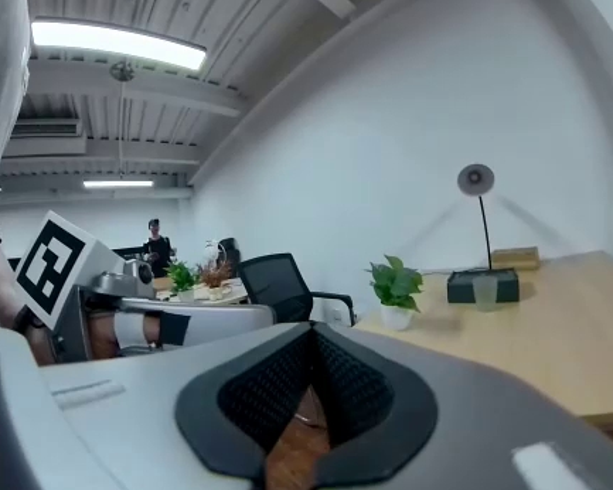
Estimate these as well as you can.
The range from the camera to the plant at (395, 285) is 54.4 centimetres.
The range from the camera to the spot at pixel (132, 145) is 271.3 centimetres.
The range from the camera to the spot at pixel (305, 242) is 193.0 centimetres.
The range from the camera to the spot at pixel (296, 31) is 143.6 centimetres.
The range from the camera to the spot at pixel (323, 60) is 143.4 centimetres.
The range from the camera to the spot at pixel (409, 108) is 106.9 centimetres.
